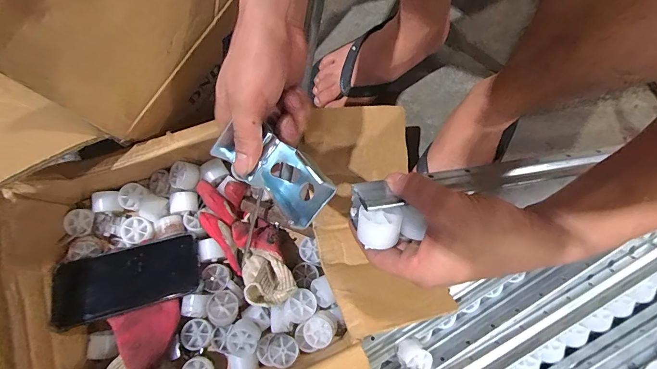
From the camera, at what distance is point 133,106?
1.168 ft

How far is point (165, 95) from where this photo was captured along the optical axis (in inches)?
14.79

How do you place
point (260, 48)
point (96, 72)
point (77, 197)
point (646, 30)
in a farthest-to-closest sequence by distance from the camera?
point (77, 197) → point (96, 72) → point (260, 48) → point (646, 30)

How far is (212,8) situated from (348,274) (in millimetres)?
322

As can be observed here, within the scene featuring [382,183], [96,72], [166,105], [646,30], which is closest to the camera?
[646,30]

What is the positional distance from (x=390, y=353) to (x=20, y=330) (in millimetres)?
398

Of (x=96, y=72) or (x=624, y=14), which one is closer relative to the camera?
(x=624, y=14)

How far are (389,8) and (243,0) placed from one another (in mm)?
378

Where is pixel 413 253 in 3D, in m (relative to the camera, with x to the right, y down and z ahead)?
(0.065, 0.053, 0.261)

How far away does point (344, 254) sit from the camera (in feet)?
1.277

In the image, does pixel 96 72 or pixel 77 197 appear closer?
pixel 96 72

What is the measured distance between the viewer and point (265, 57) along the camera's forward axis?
24.7cm

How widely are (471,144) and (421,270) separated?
0.778 feet

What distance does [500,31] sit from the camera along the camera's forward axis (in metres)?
0.547

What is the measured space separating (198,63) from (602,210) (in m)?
0.395

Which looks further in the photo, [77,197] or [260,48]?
[77,197]

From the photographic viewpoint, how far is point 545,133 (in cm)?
52.8

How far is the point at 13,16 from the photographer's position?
26.6cm

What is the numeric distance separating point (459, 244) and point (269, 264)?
23.9cm

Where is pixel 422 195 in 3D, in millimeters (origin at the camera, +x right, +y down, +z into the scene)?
(68, 8, 250)

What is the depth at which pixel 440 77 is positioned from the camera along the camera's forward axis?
0.532 meters

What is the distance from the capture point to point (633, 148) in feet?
0.832

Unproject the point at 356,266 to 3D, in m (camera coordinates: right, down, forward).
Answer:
(0.032, 0.092, 0.387)
